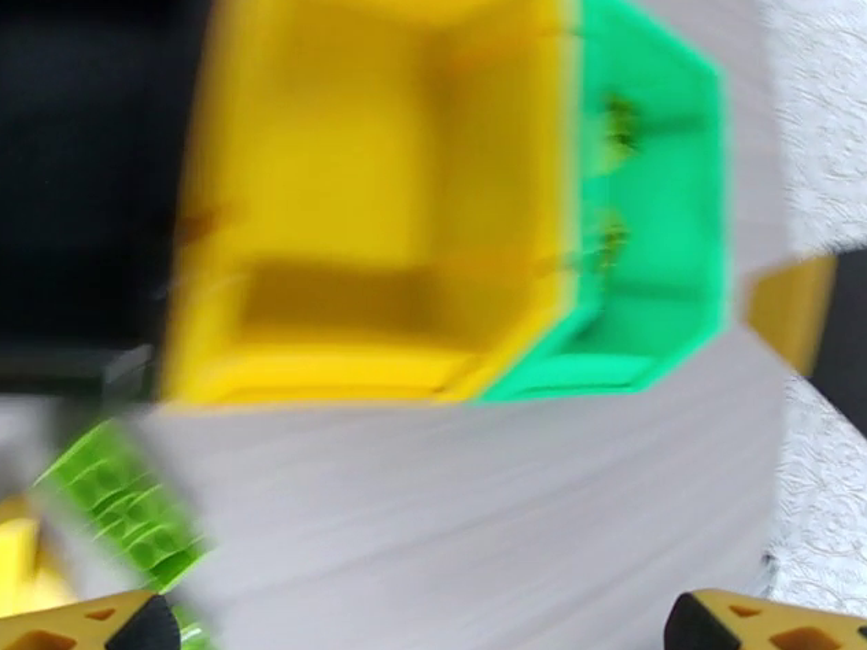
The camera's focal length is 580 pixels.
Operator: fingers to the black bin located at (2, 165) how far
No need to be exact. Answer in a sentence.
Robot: The black bin located at (2, 165) is located 198 mm from the end effector's fingertips.
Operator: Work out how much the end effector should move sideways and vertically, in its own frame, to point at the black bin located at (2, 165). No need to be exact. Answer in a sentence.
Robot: To line the gripper up with the black bin located at (2, 165) in its own frame, it should move 145 mm left and 75 mm up.
